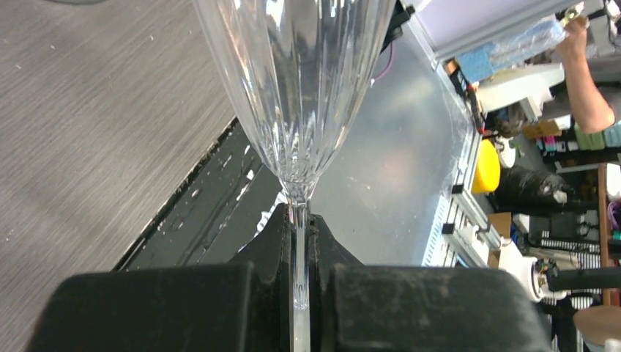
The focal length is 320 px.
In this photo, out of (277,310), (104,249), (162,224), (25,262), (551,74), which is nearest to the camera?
(277,310)

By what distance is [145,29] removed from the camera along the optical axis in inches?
14.01

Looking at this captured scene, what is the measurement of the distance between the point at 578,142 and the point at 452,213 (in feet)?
14.69

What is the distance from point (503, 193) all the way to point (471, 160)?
2.44 m

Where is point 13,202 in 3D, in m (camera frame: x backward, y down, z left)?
(-0.267, 0.021, 0.253)

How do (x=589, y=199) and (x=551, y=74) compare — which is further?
(x=589, y=199)

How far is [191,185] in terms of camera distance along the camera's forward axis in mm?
366

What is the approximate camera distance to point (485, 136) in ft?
6.15

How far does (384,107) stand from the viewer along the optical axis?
63.3 centimetres

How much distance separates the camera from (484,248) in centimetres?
84.0

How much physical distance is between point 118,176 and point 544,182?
3.27 m

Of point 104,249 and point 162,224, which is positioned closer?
point 104,249

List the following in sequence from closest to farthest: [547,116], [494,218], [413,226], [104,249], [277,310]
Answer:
[277,310] < [104,249] < [413,226] < [547,116] < [494,218]

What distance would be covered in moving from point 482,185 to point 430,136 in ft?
5.24

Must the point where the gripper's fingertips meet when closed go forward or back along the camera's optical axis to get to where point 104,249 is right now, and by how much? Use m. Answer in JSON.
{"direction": "forward", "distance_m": 0.154}

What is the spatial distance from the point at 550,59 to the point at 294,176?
4.331ft

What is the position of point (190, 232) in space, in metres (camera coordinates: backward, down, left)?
(-0.358, 0.063, 0.136)

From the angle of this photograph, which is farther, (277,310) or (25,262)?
(25,262)

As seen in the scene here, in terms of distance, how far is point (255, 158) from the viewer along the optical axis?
1.398ft

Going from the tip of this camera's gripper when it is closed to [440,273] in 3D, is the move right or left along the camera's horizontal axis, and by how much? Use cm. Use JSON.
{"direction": "right", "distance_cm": 1.7}

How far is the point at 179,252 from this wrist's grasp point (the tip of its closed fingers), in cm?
25.1

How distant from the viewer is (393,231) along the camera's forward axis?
59.9 cm

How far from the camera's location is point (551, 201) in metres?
2.69

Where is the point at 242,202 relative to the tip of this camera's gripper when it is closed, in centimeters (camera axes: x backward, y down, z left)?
(-25.2, 1.4, 8.4)

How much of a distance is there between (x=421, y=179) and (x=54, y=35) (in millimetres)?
638

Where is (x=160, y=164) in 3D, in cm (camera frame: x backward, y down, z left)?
(-34.7, -1.3, 16.6)

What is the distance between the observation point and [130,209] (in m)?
0.32
